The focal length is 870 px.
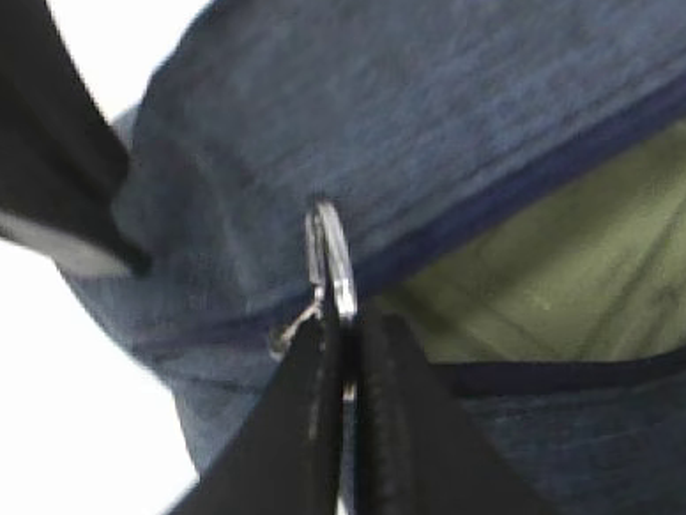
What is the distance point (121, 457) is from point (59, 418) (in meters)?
0.027

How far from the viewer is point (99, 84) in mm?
376

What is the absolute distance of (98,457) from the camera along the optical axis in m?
0.319

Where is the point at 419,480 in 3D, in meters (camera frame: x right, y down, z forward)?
(0.007, 0.020, 0.080)

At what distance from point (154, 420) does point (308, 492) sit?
0.844ft

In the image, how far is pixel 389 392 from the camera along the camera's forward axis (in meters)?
0.096

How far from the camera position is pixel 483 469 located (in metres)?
0.082

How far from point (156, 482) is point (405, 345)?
235mm

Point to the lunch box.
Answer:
(619, 243)

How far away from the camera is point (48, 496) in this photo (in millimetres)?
313

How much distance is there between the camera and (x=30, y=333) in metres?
0.331

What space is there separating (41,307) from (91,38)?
0.414 feet

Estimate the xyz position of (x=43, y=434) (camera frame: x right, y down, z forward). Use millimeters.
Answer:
(-107, 63, 319)

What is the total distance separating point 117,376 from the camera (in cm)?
32.9

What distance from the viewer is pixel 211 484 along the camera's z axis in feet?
0.263
